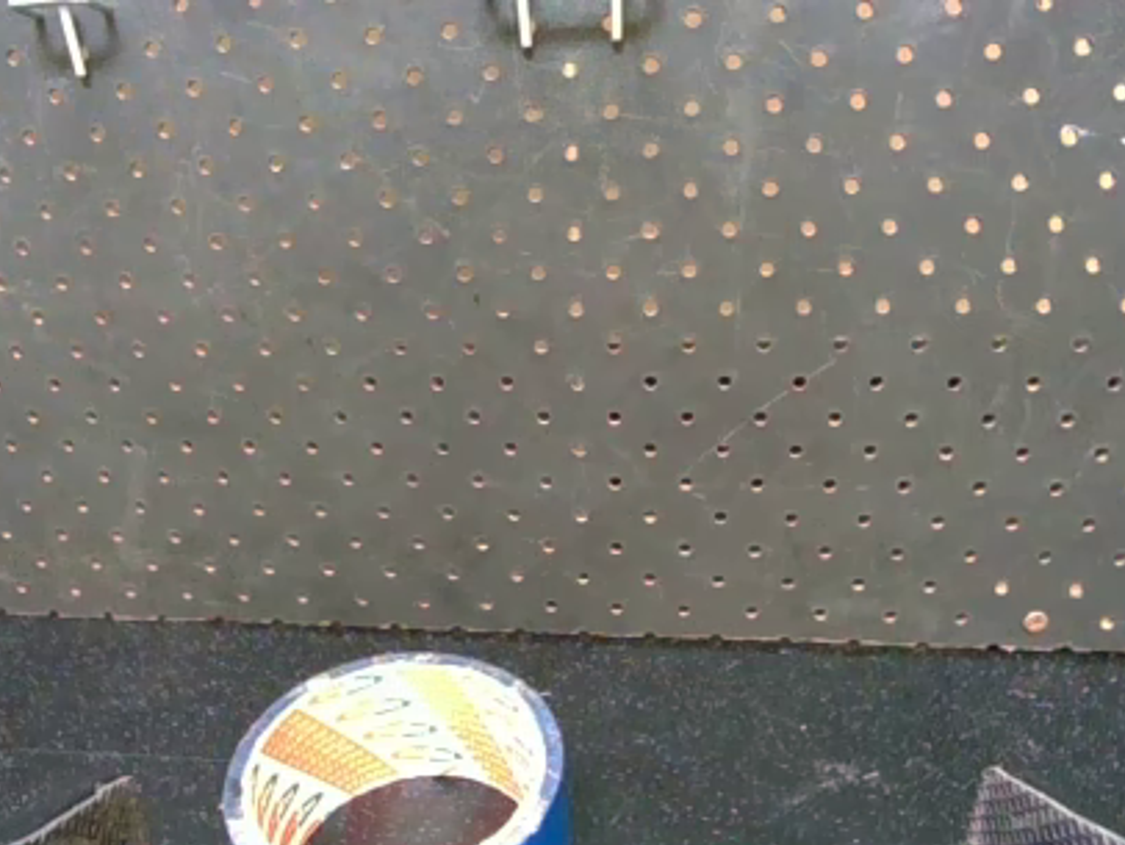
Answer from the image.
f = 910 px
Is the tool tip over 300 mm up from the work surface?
No.

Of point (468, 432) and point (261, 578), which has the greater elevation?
point (468, 432)

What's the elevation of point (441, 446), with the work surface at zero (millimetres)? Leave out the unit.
79

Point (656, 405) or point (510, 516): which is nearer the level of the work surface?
point (510, 516)

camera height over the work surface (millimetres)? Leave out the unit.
232

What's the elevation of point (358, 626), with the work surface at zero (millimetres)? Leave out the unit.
0

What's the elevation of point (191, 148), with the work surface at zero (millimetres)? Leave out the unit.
187

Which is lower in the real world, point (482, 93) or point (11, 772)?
point (11, 772)

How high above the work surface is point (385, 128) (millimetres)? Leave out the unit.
191

